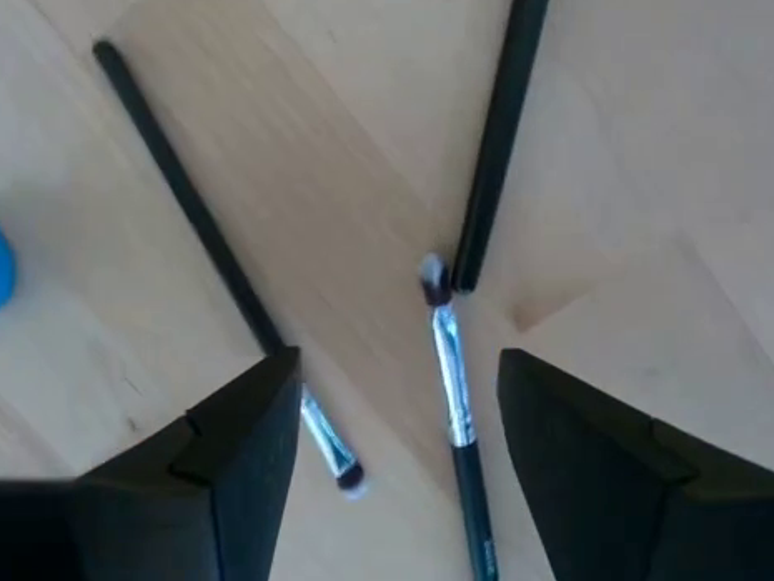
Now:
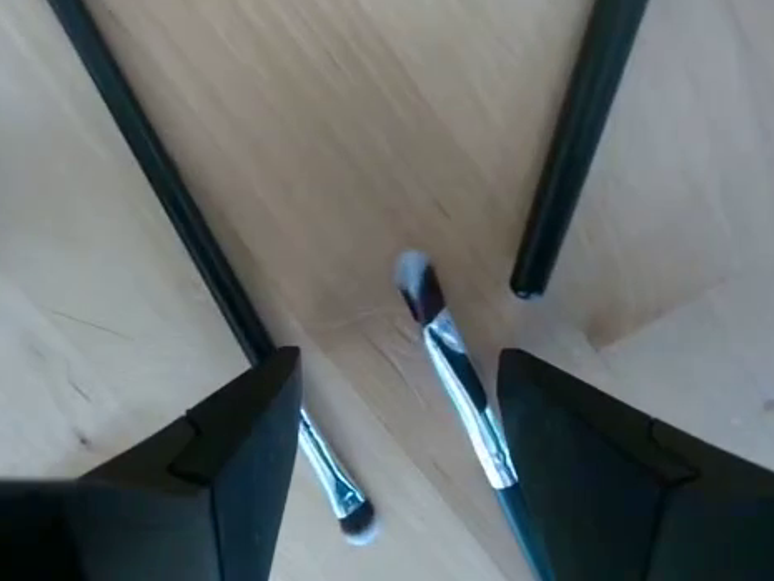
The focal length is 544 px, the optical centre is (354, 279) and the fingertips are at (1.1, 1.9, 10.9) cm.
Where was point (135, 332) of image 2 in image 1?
[175, 336]
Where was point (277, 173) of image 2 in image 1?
[273, 202]
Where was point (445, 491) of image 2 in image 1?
[418, 454]
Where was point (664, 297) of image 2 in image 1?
[565, 288]
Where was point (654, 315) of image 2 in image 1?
[561, 305]
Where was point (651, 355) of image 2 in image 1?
[561, 334]
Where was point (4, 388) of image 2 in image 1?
[72, 386]
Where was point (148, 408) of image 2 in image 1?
[185, 397]
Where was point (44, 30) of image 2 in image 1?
[114, 117]
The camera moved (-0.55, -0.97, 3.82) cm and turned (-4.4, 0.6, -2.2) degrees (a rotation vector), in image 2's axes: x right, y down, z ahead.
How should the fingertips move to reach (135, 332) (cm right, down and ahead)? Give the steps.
Same point in image 1: (175, 336)
Lens distortion: small
With the camera's turn undone = (175, 336) rotated by (4.4, -0.6, 2.2) degrees = (168, 287)
Shift in y = 287 − 332 = -45 px
Pixels from centre = 287 − 279 = 8 px
Depth = (focal length × move down − pixels from centre × move ahead) ÷ shift = (544 × (-0.97) − 8 × 3.82) ÷ (-45) = (-527.68 − 30.56) ÷ (-45) = -558.24 ÷ (-45) = 12.4 cm
Right of the camera = (x − centre x) × depth ÷ focal length = (135 − 354) × 12.4 ÷ 544 = -5.0 cm
Down from the camera = (y − centre y) × depth ÷ focal length = (332 − 279) × 12.4 ÷ 544 = 1.2 cm
From the fingertips = (right, down, depth) − fingertips = (-5.0, 1.2, 12.4) − (1.1, 1.9, 10.9) = (-6.1, -0.7, 1.5) cm
Between the fingers? no
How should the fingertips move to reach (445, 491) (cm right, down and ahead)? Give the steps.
Same point in image 1: (418, 454)
Lens distortion: small
With the camera's turn undone = (418, 454) rotated by (4.4, -0.6, 2.2) degrees = (405, 411)
Shift in y = 411 − 491 = -80 px
Pixels from centre = 411 − 279 = 132 px
Depth = (focal length × move down − pixels from centre × move ahead) ÷ shift = (544 × (-0.97) − 132 × 3.82) ÷ (-80) = (-527.68 − 504.24) ÷ (-80) = -1031.92 ÷ (-80) = 12.9 cm
Right of the camera = (x − centre x) × depth ÷ focal length = (445 − 354) × 12.9 ÷ 544 = 2.2 cm
Down from the camera = (y − centre y) × depth ÷ focal length = (491 − 279) × 12.9 ÷ 544 = 5.0 cm
From the fingertips = (right, down, depth) − fingertips = (2.2, 5.0, 12.9) − (1.1, 1.9, 10.9) = (1.1, 3.1, 2.0) cm
Between the fingers? no
